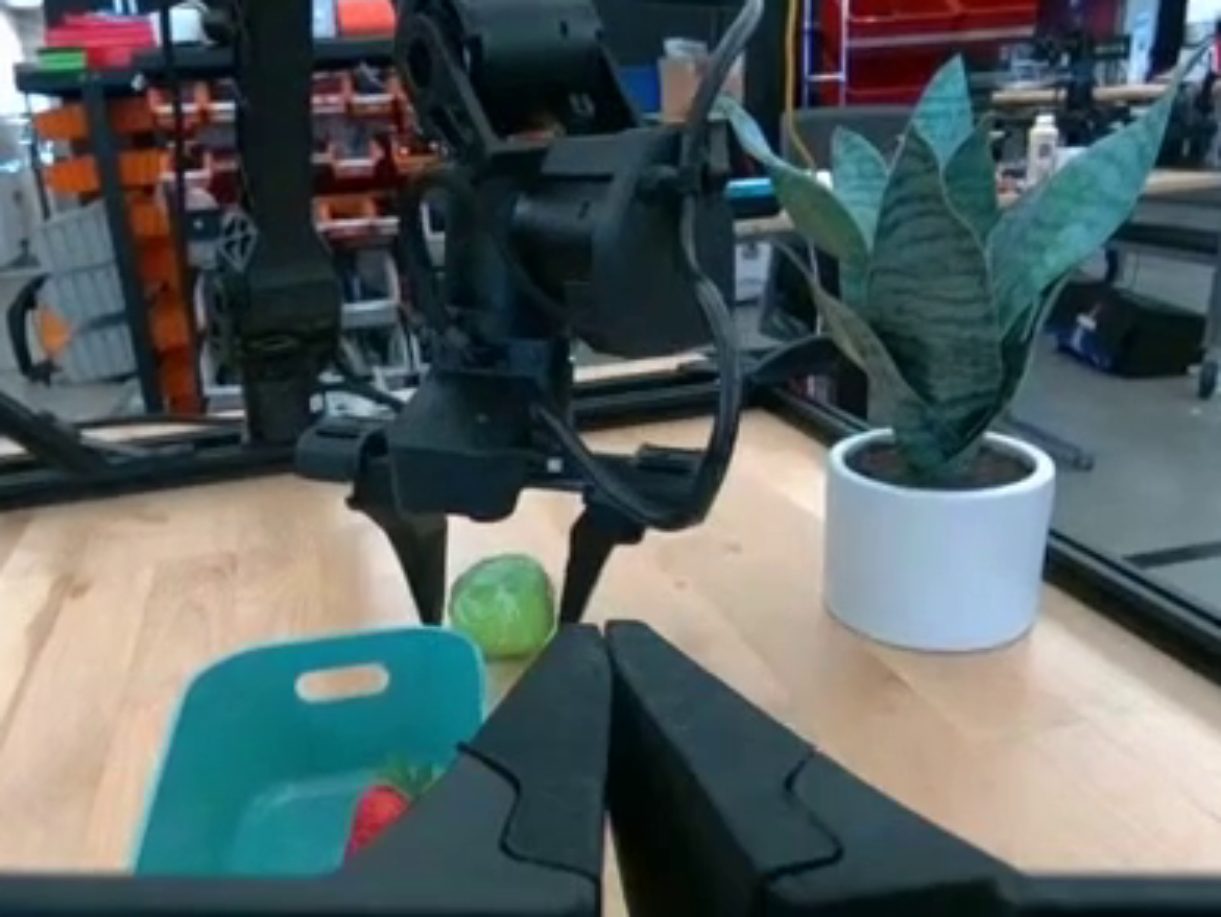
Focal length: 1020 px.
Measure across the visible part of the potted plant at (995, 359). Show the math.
Real size ≈ 23.6 cm
Edge pixels: (942, 66), (1039, 599)
Apparent size = sqrt((1039 - 942)^2 + (599 - 66)^2) = 542 px
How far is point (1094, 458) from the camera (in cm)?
275.1
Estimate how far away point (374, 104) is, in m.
2.117
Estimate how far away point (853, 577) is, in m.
0.458
